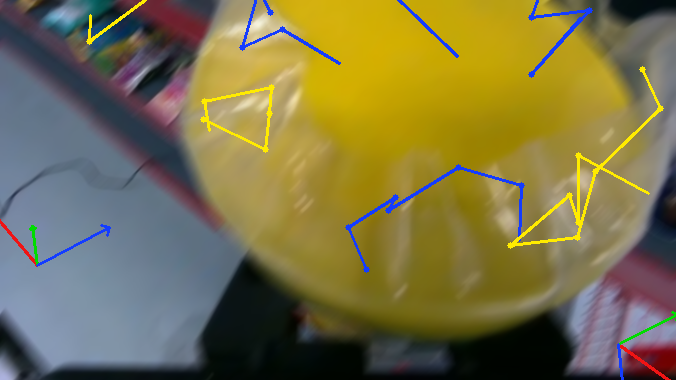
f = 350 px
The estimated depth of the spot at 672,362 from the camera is 0.47m.
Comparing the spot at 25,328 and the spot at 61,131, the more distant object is the spot at 61,131.
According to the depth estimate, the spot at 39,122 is 1.58m from the camera.
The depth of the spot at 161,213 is 1.36m.
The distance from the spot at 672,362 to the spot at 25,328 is 1.68m.
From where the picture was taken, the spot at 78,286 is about 1.25m away.
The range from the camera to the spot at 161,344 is 1.16m.
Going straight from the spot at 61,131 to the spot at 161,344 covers 1.10m.
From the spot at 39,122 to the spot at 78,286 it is 0.85m.
